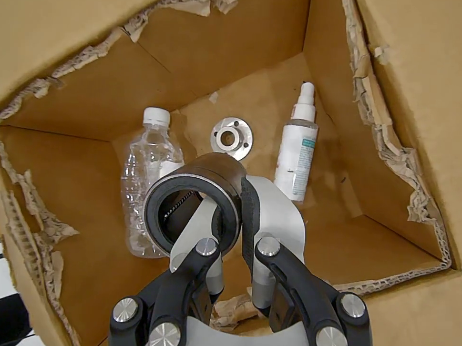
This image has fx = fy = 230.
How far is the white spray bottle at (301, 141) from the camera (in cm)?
26.5
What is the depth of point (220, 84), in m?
0.292
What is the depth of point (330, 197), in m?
0.299
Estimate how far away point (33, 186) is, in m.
0.209
